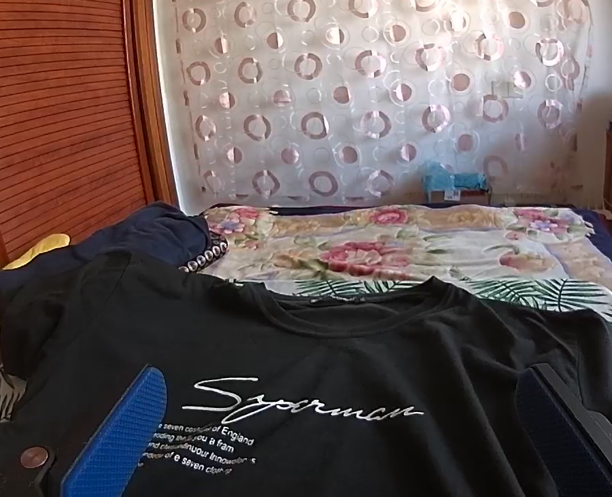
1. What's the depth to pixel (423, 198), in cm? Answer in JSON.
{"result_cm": 206.8}
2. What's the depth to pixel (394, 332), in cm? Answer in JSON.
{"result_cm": 37.9}
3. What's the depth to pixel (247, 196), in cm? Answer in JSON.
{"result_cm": 235.5}
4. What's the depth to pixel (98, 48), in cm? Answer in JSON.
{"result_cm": 111.2}
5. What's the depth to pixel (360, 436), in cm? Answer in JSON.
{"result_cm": 26.9}
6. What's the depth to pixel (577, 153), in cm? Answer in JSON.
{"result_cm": 181.2}
